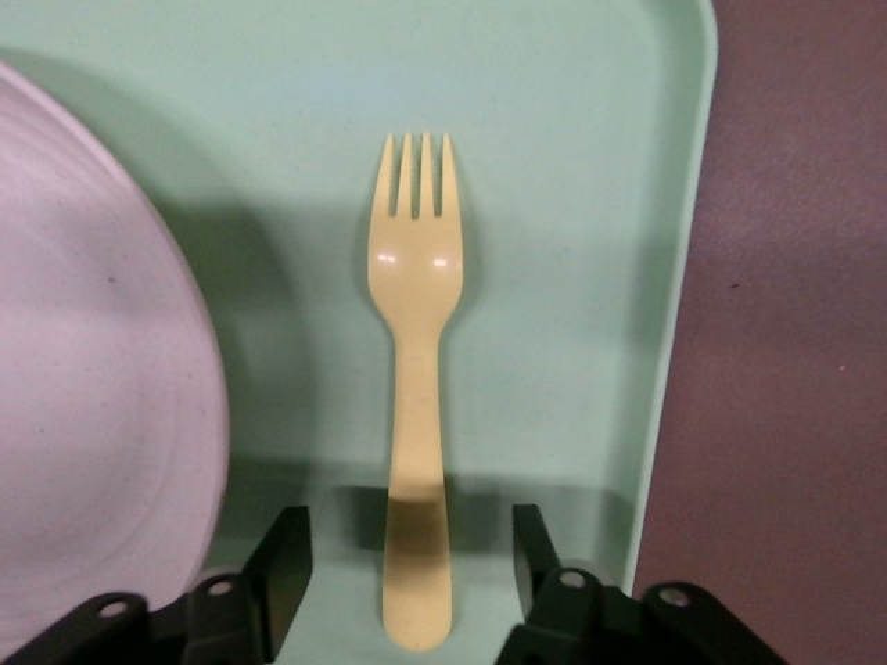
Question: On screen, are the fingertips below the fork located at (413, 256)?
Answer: Yes.

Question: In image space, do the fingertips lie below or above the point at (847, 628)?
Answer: The fingertips appear above the point at (847, 628) in the 2D image.

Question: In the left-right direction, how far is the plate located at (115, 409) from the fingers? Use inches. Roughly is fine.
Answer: 3 inches to the left, roughly.

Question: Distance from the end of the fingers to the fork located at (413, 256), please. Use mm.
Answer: 84 millimetres.

